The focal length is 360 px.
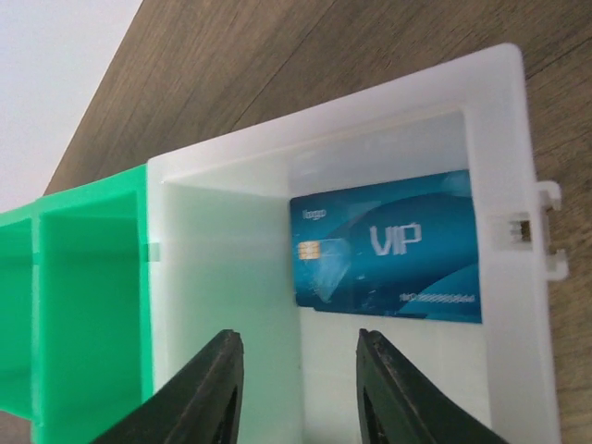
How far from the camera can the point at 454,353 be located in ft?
0.461

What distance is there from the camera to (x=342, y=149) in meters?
0.102

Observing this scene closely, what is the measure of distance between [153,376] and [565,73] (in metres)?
0.183

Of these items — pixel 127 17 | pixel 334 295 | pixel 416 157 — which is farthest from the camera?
pixel 127 17

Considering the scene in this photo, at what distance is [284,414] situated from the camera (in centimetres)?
17.1

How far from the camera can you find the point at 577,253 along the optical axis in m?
0.121

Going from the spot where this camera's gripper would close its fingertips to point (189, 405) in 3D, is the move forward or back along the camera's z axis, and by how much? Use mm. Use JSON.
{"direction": "back", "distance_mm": 37}

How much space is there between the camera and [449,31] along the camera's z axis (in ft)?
0.482

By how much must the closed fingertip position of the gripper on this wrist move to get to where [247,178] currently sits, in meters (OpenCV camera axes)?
(-0.019, -0.051, 0.042)

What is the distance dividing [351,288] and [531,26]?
12.2 centimetres

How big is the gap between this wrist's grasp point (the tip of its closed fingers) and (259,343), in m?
0.073

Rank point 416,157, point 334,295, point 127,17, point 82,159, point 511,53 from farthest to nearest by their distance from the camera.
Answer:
1. point 82,159
2. point 127,17
3. point 334,295
4. point 416,157
5. point 511,53

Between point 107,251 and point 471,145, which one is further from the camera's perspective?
point 107,251

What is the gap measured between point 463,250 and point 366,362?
0.231ft

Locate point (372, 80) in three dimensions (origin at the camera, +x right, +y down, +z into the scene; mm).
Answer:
(36, -66, 167)

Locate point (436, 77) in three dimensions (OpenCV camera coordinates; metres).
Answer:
(0.030, -0.031, 0.076)

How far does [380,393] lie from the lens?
0.243ft

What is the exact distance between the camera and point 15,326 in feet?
0.945

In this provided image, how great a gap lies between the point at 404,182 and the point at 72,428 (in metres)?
0.230

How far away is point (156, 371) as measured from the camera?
0.427 feet

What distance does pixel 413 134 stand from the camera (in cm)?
9.1

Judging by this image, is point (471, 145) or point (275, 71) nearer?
point (471, 145)

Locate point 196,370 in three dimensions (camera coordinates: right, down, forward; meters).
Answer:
(-0.019, 0.029, 0.069)

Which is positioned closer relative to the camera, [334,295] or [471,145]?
[471,145]

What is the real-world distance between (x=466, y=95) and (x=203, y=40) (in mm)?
222

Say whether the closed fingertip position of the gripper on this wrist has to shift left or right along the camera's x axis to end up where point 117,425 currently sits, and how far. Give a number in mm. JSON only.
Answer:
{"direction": "left", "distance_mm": 28}

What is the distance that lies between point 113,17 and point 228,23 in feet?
0.452
